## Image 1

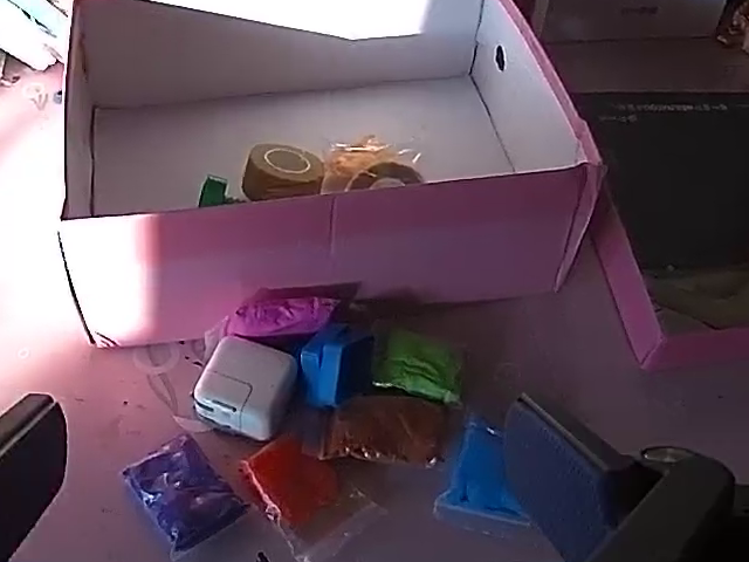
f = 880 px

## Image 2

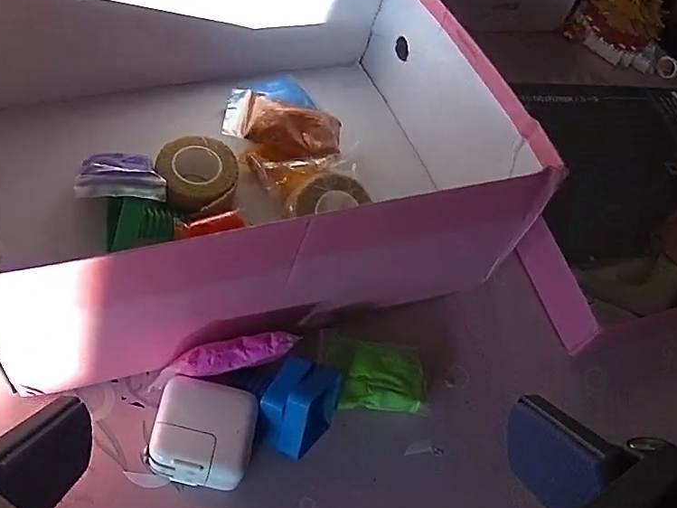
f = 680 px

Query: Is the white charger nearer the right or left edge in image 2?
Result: Left.
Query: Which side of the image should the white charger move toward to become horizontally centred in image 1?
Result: Right.
